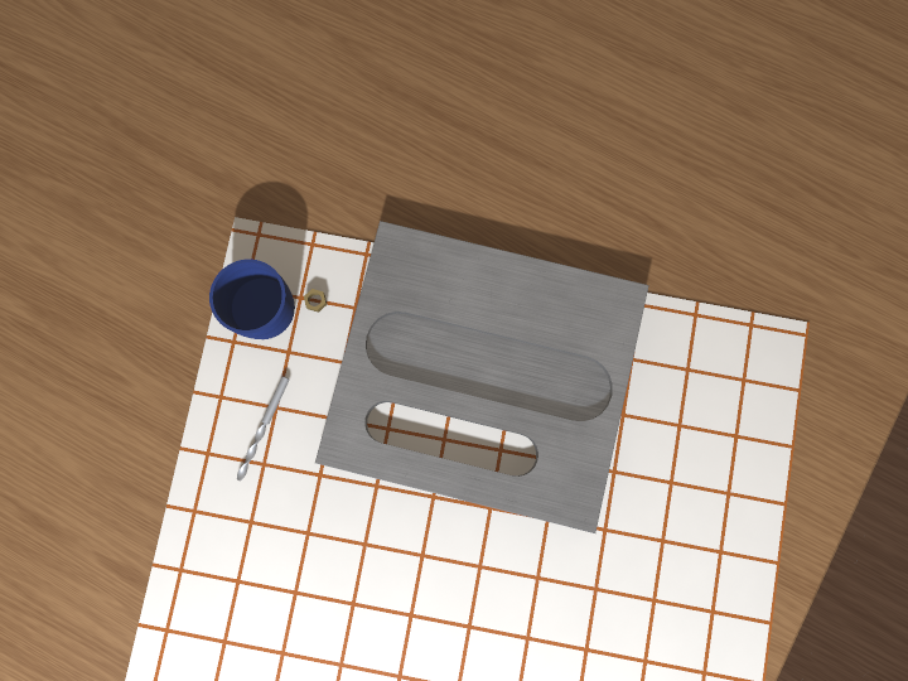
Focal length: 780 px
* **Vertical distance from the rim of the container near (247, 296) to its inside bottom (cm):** 3
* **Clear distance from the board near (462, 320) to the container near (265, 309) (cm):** 4
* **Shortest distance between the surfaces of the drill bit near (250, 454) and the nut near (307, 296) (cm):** 5
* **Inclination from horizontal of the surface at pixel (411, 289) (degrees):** 0
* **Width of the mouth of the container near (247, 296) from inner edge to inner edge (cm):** 4
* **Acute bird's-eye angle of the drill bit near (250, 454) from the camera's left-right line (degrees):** 67
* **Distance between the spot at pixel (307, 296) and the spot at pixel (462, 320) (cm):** 10
